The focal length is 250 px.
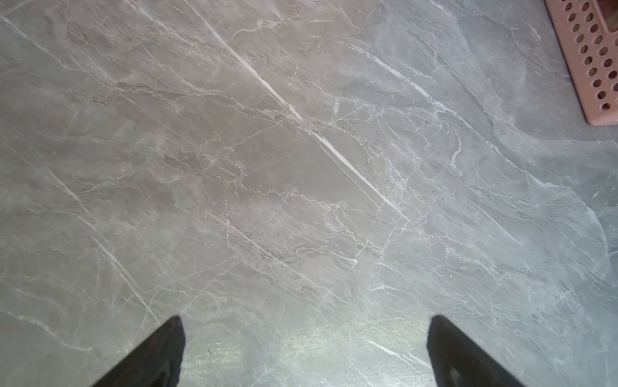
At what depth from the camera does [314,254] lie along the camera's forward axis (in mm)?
242

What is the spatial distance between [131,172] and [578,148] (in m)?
0.51

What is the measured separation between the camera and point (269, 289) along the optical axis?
0.757 feet

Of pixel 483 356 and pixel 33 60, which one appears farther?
pixel 33 60

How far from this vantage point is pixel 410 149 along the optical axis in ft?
0.91

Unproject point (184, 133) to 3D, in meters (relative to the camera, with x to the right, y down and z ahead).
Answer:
(-0.122, -0.055, 0.246)

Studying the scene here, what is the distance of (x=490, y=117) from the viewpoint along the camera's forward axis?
0.30 metres

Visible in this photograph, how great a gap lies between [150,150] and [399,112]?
26.2 cm

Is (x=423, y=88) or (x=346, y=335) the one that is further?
(x=423, y=88)

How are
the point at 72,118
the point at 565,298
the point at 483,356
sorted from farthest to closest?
1. the point at 565,298
2. the point at 72,118
3. the point at 483,356

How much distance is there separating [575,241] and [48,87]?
568mm

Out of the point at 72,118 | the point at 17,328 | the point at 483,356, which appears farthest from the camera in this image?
the point at 72,118

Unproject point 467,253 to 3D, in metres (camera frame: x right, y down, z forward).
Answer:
(0.165, 0.058, 0.264)

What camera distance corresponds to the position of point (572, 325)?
266 mm

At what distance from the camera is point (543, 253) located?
0.28 metres

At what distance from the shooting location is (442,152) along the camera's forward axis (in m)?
0.28

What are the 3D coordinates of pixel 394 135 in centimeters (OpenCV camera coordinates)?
(9.4, -6.0, 27.8)

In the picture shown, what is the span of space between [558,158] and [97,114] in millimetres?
508

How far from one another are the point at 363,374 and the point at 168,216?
0.22m

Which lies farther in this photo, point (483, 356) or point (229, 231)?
point (229, 231)

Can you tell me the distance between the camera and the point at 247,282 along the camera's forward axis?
229mm

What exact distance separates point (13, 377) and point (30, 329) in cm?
3.2

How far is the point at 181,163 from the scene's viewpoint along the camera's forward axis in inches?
9.46
